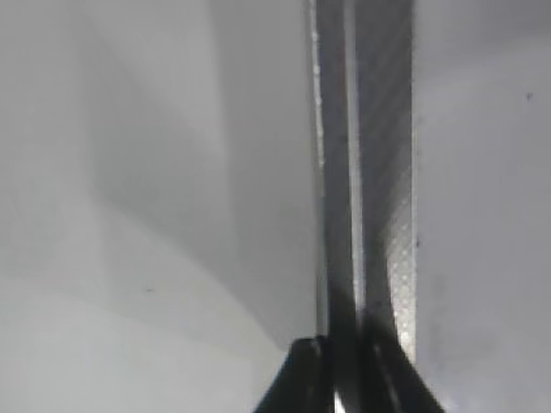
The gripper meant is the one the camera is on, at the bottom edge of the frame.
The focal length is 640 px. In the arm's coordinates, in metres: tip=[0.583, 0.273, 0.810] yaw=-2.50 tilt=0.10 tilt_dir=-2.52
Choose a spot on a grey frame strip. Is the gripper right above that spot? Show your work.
Grey frame strip: pixel (369, 121)
Going straight down, the gripper lands at: (344, 377)
Error right in the image ≈ 0.003 m
Error up in the image ≈ 0.053 m
Image right, in the arm's axes = (cos(yaw), sin(yaw)) = (cos(-2.50), sin(-2.50)) = (-0.801, -0.598)
Image up, in the arm's axes = (-sin(yaw), cos(yaw)) = (0.598, -0.801)
Move = error right × image right + error up × image up = 0.003 × (-0.801, -0.598) + 0.053 × (0.598, -0.801) = (0.029, -0.044) m
Goal = tip + move = (0.583, 0.273) + (0.029, -0.044) = (0.612, 0.229) m
Distance to move = √(0.029² + (-0.044)²) = 0.053 m
Lined up (within 0.02 m)? 0.053 ≥ 0.02, so no
